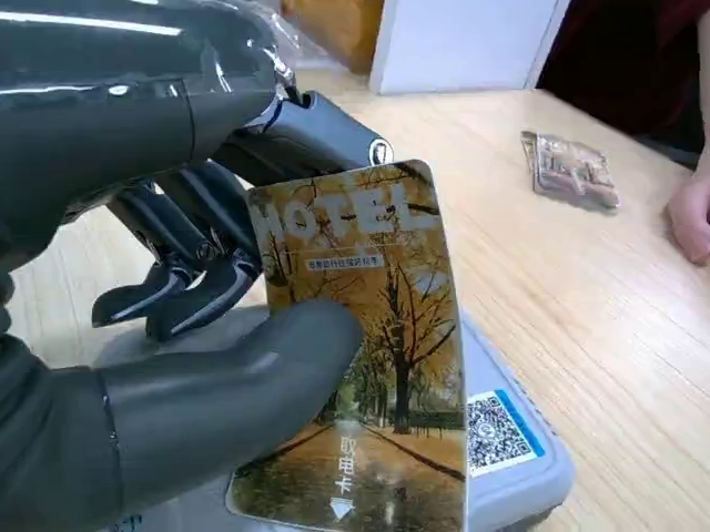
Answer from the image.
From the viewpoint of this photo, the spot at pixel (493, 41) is 15.2 inches away.
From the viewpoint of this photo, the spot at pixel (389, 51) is 13.6 inches away.
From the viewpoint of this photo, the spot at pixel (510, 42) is 15.5 inches away.
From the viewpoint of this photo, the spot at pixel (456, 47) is 14.6 inches away.
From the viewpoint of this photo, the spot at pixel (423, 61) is 14.3 inches away.
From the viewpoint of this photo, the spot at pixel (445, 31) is 14.1 inches away.
